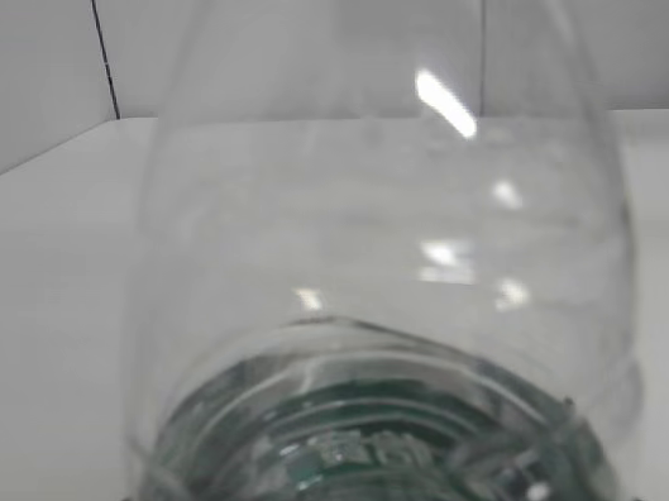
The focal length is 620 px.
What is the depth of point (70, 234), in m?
0.395
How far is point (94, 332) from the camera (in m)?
0.290
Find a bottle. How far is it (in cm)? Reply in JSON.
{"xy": [386, 252], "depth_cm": 34.4}
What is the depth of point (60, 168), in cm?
52.3
